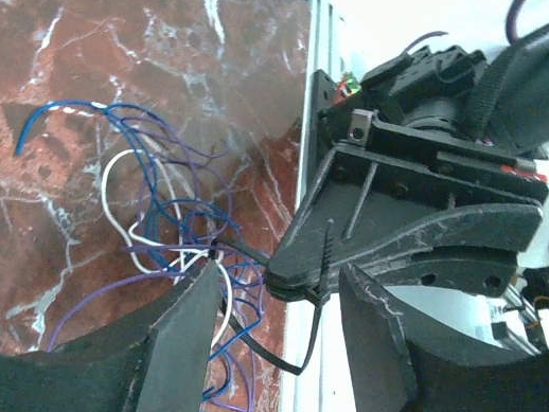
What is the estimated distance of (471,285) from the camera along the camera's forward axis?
0.635 ft

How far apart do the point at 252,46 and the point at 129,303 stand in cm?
31.4

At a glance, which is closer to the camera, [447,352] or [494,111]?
[447,352]

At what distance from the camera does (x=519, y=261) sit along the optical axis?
204mm

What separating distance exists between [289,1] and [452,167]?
460 mm

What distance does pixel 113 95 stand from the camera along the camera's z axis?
0.285 metres

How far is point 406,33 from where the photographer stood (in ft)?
2.330

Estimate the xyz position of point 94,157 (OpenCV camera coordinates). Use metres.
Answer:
(-0.111, -0.030, 0.257)

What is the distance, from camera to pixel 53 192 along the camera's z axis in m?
0.229

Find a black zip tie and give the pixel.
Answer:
(311,342)

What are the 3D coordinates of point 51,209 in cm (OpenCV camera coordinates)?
(-12.1, 0.2, 22.5)

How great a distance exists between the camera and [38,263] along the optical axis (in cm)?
21.0

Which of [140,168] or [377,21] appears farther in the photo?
[377,21]

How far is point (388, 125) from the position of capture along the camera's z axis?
209 millimetres

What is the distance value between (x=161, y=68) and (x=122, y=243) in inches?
6.06

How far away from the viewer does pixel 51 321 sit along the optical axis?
0.204m

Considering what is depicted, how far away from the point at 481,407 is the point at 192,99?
329 millimetres

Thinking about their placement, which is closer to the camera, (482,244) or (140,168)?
(482,244)

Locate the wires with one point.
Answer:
[167, 228]
